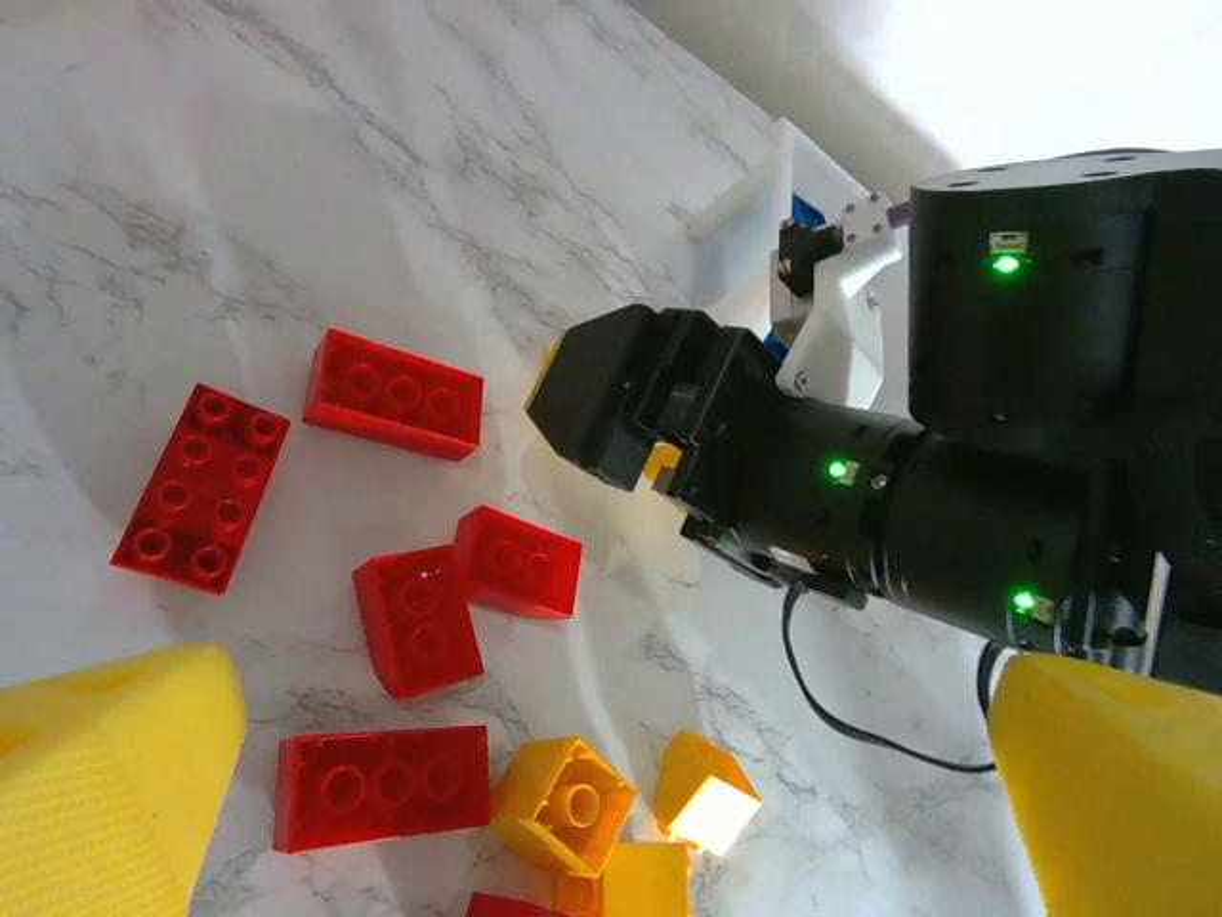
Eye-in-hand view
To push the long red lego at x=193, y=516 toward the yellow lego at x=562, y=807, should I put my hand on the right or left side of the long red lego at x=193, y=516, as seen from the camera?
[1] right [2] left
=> 2
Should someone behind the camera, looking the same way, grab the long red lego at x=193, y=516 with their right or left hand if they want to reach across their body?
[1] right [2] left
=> 1
